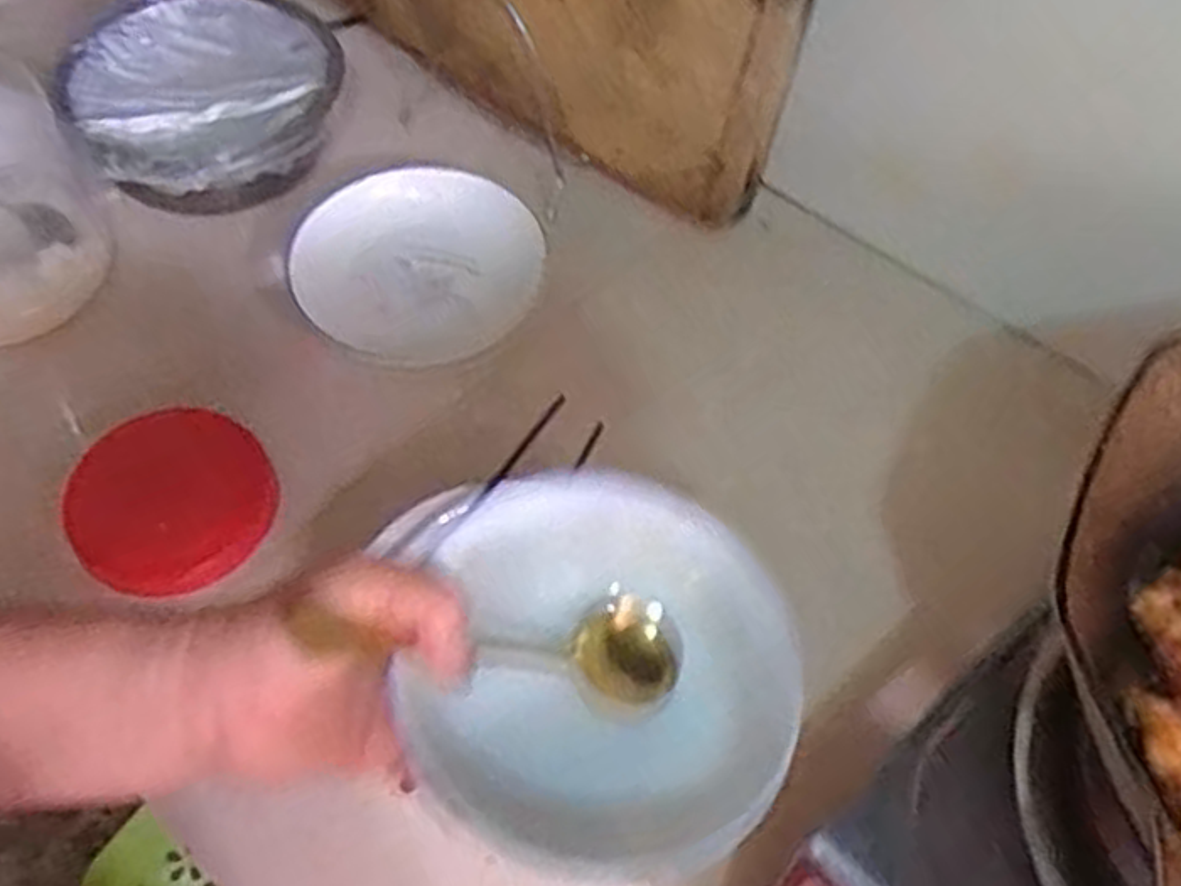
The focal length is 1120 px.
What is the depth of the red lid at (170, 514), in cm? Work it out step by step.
Opposite edges: (59, 502), (280, 502)
True size ~ 13.0 cm
Apparent size = 280 - 59 = 221 px
Depth = focal length * true size / apparent size = 1120 * 13.0 / 221 = 65.9 cm
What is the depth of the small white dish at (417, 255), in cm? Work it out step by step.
Opposite edges: (285, 266), (546, 266)
True size ~ 18.0 cm
Apparent size = 546 - 285 = 261 px
Depth = focal length * true size / apparent size = 1120 * 18.0 / 261 = 77.2 cm
